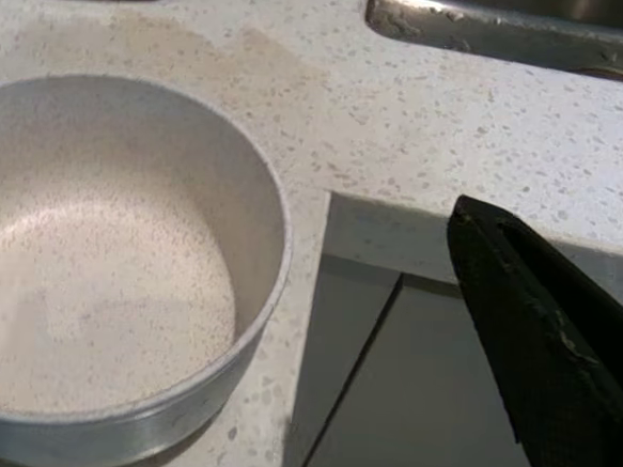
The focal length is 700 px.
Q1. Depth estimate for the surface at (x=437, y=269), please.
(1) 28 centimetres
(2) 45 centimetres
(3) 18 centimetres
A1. 1

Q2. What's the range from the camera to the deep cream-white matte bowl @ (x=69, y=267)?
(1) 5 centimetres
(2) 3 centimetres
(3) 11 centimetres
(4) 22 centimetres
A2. 4

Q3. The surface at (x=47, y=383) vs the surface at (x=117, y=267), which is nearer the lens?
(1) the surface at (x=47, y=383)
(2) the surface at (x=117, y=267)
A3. 1

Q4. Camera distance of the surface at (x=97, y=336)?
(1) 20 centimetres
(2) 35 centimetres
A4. 1

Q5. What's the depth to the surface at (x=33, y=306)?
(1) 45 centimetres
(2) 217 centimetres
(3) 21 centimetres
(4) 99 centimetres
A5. 3

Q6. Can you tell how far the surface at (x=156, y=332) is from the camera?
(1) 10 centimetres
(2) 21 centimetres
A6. 2

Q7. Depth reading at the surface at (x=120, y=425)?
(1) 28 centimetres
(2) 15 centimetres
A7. 2

